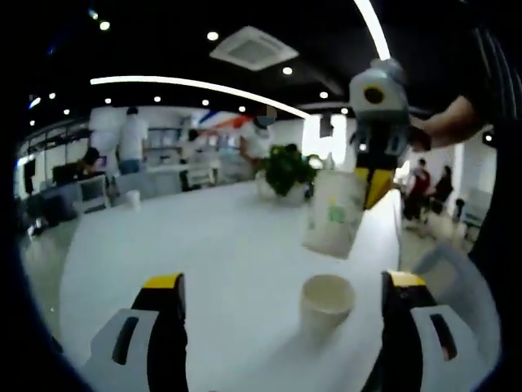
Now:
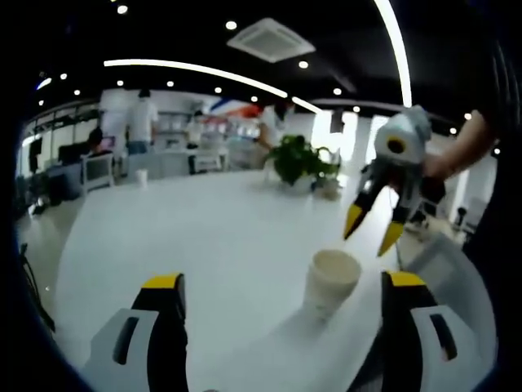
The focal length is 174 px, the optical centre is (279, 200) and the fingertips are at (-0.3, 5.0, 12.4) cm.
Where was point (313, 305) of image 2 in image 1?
[310, 329]
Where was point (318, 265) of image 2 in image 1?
[310, 296]
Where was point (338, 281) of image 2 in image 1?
[331, 309]
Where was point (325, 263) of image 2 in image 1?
[317, 294]
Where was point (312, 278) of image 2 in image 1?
[305, 306]
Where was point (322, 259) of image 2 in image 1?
[314, 289]
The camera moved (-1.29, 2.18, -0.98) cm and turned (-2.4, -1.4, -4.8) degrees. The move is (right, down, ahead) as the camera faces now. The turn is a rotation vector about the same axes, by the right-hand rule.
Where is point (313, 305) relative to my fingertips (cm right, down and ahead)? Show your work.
In image 1: (310, 329)
Lens distortion: too large to triangulate
Depth ≈ 20.4 cm
Right of the camera ≈ 4.7 cm
Down from the camera ≈ 14.4 cm
Offset = (right, down, depth) - fingertips = (4.7, 14.4, 20.4) - (-0.3, 5.0, 12.4) = (5.0, 9.4, 8.0) cm
Between the fingers? no
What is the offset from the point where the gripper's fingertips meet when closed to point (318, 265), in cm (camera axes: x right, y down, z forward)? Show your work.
In image 1: (310, 296)
Lens distortion: too large to triangulate
Depth ≈ 22.8 cm
Right of the camera ≈ 5.5 cm
Down from the camera ≈ 9.0 cm
Offset = (right, down, depth) - fingertips = (5.5, 9.0, 22.8) - (-0.3, 5.0, 12.4) = (5.8, 4.0, 10.4) cm
Between the fingers? no
